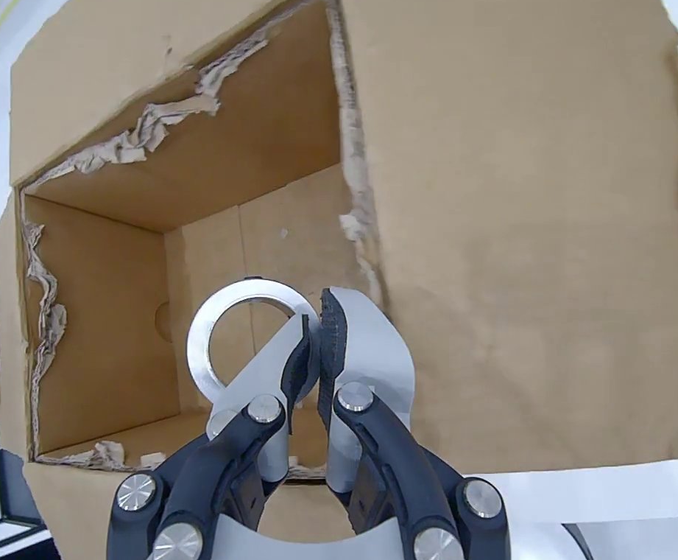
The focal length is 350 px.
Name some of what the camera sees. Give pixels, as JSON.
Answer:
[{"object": "flat metal ring", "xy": [203, 345]}]

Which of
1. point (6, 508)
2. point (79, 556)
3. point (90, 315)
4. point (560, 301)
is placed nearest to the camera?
point (560, 301)

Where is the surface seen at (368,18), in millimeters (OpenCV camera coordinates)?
(13, -123, 170)

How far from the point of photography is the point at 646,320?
0.13 m

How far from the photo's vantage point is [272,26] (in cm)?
19.1

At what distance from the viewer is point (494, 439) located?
0.14 m

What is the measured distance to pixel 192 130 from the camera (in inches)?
9.93

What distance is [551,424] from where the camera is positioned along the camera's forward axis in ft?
0.45

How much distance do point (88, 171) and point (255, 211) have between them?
0.14 meters

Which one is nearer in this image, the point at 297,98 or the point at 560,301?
the point at 560,301

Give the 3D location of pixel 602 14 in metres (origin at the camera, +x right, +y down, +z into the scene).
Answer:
(0.103, -0.104, 0.135)

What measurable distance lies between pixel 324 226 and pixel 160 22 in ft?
0.60

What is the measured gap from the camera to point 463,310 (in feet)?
0.49

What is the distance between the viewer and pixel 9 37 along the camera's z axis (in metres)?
2.11

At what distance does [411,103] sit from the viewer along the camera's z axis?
161mm

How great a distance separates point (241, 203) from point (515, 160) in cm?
28.6

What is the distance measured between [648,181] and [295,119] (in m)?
0.21

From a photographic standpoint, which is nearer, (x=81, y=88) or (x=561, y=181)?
(x=561, y=181)
